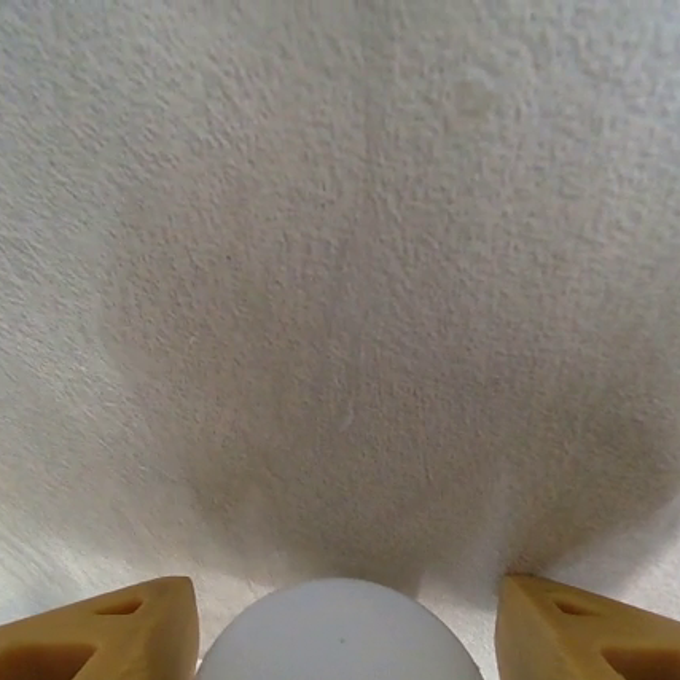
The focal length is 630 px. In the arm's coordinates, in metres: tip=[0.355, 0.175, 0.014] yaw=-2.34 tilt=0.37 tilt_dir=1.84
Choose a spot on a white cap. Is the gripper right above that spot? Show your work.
White cap: pixel (336, 677)
Going straight down, the gripper lands at: (353, 583)
Gap right in the image ≈ 0.002 m
Gap up in the image ≈ 0.018 m (as if seen from straight overhead; perspective puts the point's pixel below the landing spot)
Image right, in the arm's axes = (cos(yaw), sin(yaw)) = (cos(-2.34), sin(-2.34)) = (-0.696, -0.718)
Image up, in the arm's axes = (-sin(yaw), cos(yaw)) = (0.718, -0.696)
Move = gap right * image right + gap up * image up = 0.002 * (-0.696, -0.718) + 0.018 * (0.718, -0.696) = (0.012, -0.014) m
Goal = tip + move = (0.355, 0.175) + (0.012, -0.014) = (0.367, 0.161) m
Length of the move = sqrt(0.012^2 + (-0.014)^2) = 0.018 m
Lined up (within 0.02 m)? 0.018 < 0.02, so yes
